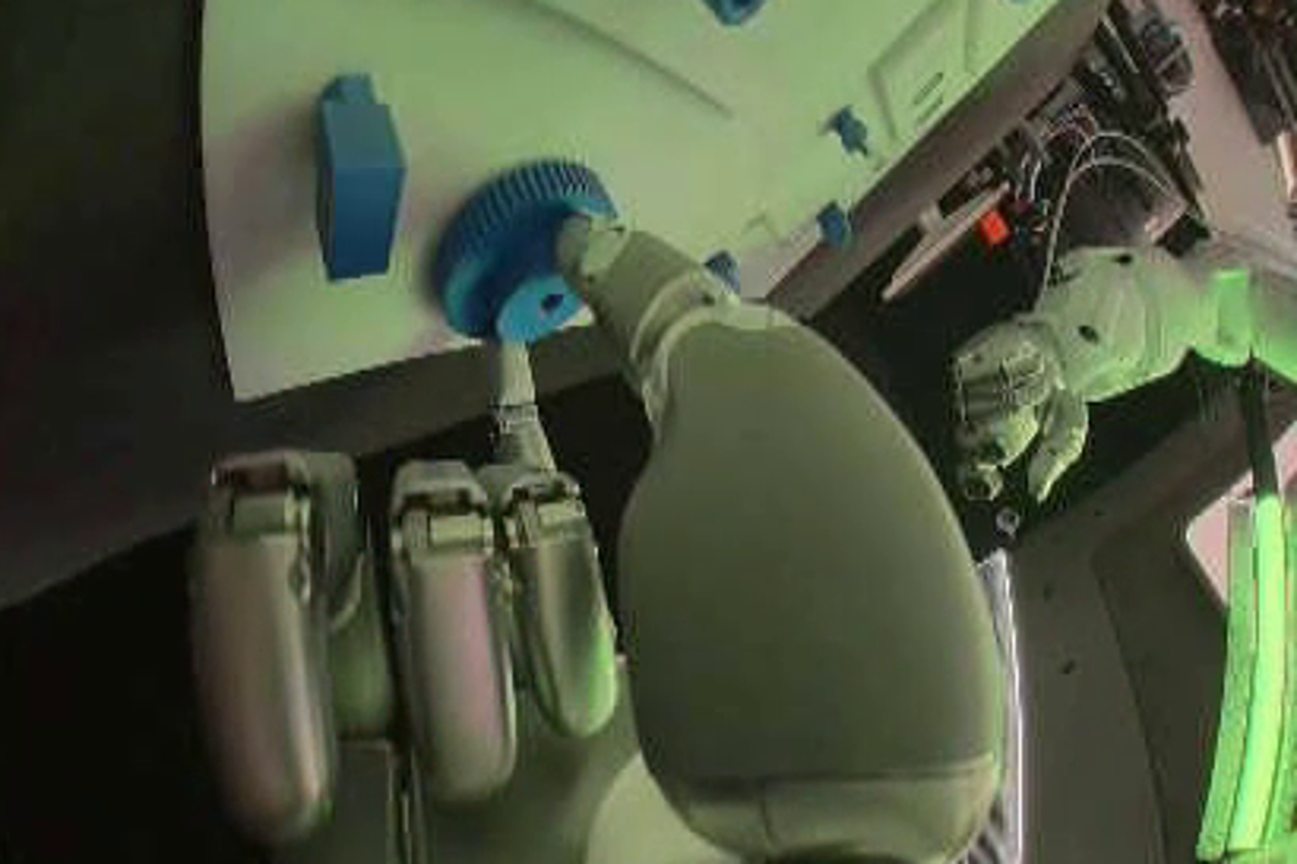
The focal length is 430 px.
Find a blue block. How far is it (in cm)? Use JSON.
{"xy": [359, 178], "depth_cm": 5.4}
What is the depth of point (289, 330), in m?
0.098
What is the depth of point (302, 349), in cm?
10.7
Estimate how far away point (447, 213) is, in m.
0.105
